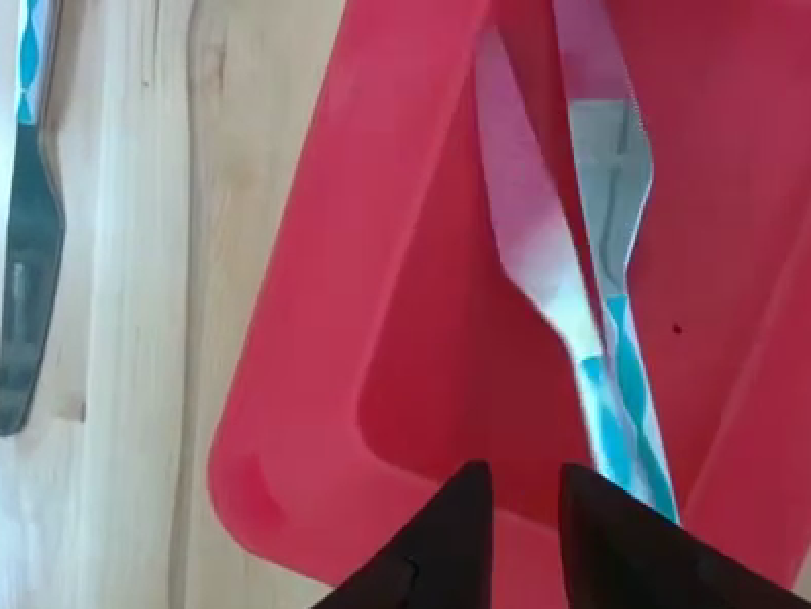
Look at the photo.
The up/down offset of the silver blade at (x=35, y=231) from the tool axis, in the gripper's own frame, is 0.9 inches up.
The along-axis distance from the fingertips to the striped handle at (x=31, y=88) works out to 5.6 inches.
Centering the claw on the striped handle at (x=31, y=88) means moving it 6.2 inches left and 2.8 inches up.
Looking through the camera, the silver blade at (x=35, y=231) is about 9.0 inches away.
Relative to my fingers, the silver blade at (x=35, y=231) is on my left.
